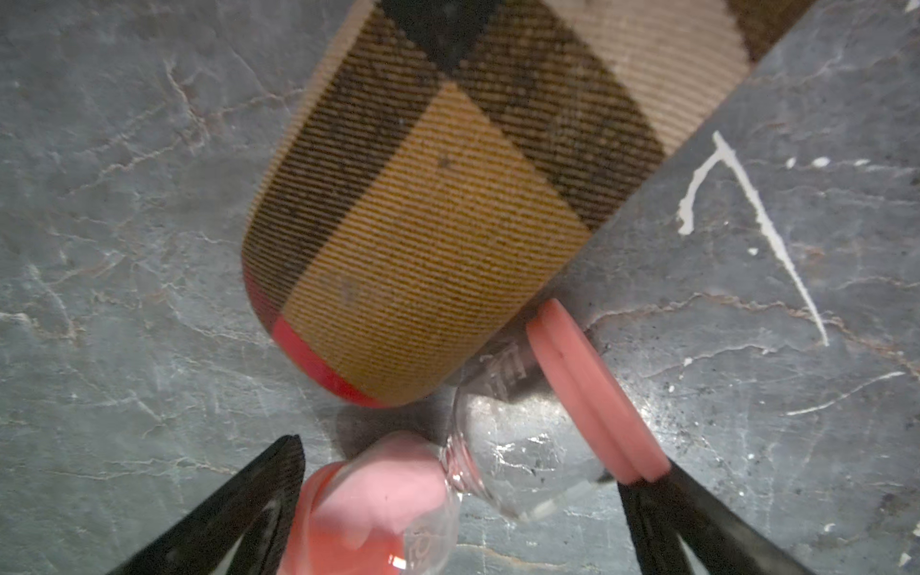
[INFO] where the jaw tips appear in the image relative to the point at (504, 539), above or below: above
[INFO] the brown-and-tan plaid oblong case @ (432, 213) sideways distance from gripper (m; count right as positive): -0.005
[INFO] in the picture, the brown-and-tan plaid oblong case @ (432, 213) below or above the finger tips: above
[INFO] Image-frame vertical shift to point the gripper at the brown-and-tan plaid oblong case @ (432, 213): up
